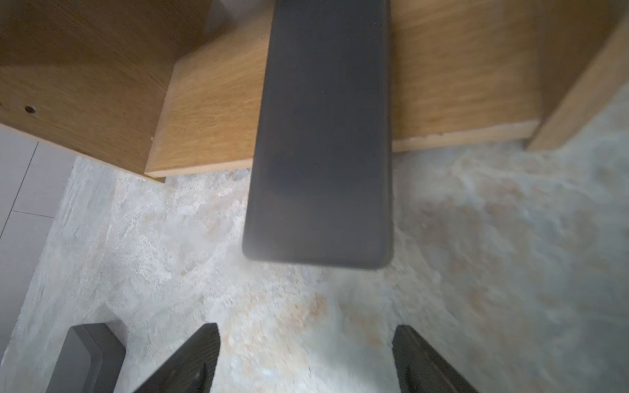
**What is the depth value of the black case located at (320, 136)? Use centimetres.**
10.9 centimetres

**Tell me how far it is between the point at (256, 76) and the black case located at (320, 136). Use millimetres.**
111 millimetres

